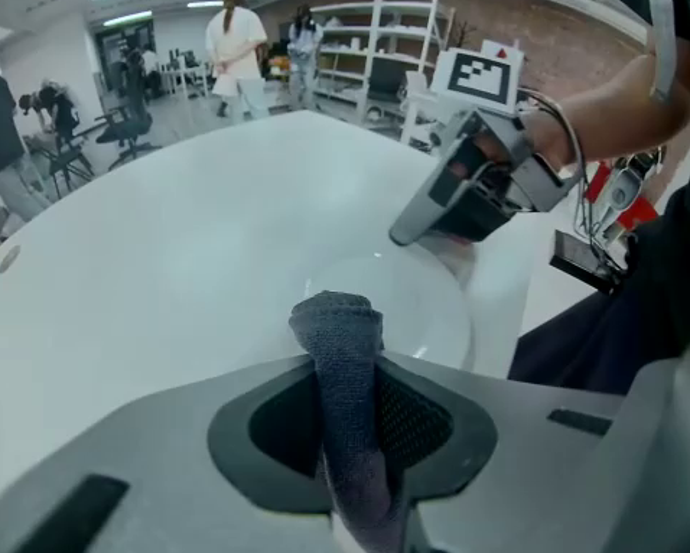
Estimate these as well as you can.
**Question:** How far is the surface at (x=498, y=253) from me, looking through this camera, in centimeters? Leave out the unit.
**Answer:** 24.7

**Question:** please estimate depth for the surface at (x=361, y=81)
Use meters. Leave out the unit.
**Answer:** 3.311

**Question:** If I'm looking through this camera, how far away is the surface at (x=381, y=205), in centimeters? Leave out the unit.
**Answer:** 27.9

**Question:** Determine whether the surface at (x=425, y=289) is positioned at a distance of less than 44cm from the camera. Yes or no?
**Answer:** Yes.

